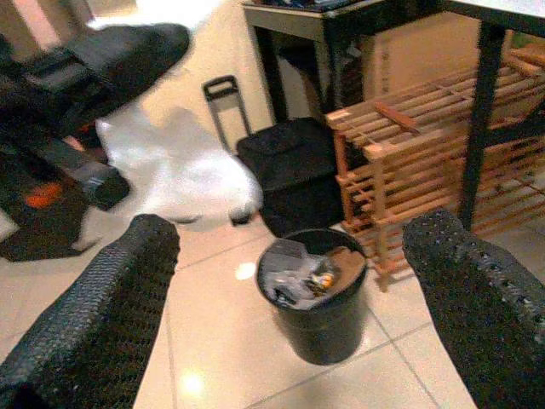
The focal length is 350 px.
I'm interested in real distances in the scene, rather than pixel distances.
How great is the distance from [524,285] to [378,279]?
34.62 inches

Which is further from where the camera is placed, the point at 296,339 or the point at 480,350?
the point at 296,339

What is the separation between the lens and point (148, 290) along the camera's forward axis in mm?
79

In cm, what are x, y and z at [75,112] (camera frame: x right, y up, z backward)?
(-7.9, 3.5, -13.8)

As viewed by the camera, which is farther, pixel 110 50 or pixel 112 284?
pixel 110 50

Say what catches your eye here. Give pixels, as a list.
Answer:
- black rubbish bin (320,319)

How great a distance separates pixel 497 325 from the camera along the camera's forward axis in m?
0.063

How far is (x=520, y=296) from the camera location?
0.198ft

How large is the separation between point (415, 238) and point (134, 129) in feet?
0.503

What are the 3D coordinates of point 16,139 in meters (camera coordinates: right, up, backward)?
(-0.096, 0.023, -0.129)

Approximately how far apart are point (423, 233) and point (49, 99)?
0.138 meters

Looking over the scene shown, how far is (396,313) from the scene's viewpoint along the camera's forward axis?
822mm

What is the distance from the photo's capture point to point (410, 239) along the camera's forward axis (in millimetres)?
97

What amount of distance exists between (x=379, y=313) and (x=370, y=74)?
0.584 m

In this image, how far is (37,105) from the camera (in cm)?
13.0

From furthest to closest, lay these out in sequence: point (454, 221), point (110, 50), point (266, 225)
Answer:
point (266, 225)
point (110, 50)
point (454, 221)

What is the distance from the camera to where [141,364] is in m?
0.076

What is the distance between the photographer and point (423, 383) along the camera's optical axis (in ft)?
2.323
